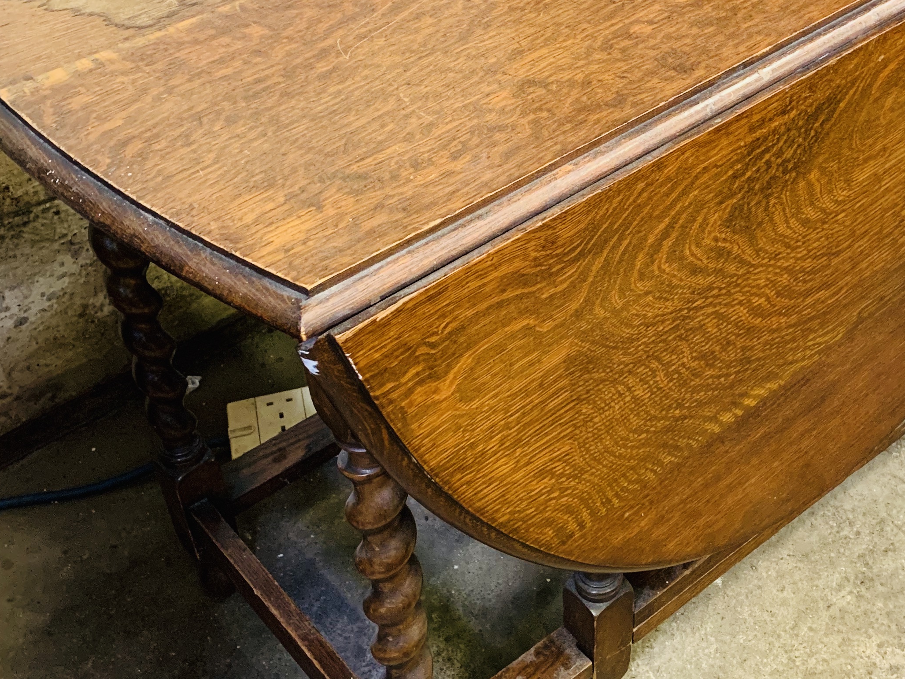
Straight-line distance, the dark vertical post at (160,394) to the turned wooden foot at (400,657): 0.61 m.
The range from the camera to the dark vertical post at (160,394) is 2.43 m.
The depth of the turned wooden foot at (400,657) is 2.07 m.
